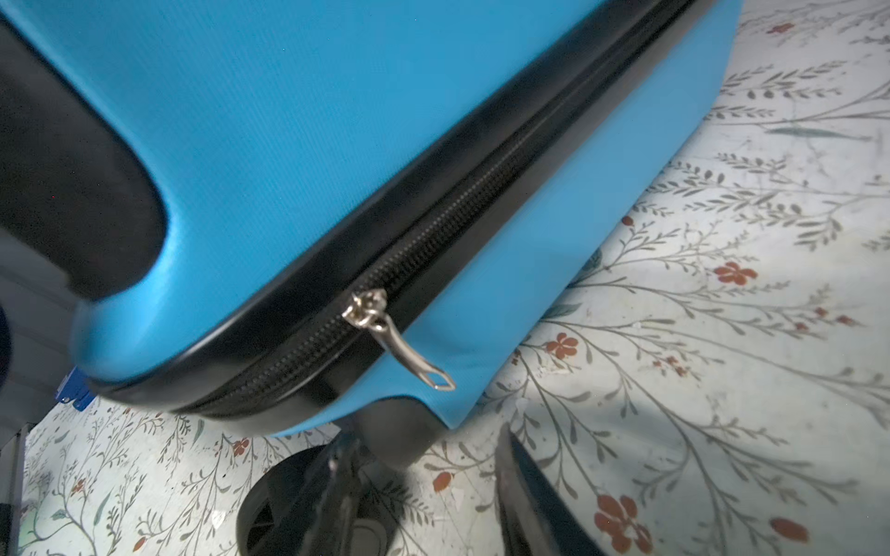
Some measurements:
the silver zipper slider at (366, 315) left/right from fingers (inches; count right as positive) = -0.6
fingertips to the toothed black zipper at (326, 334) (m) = 0.047
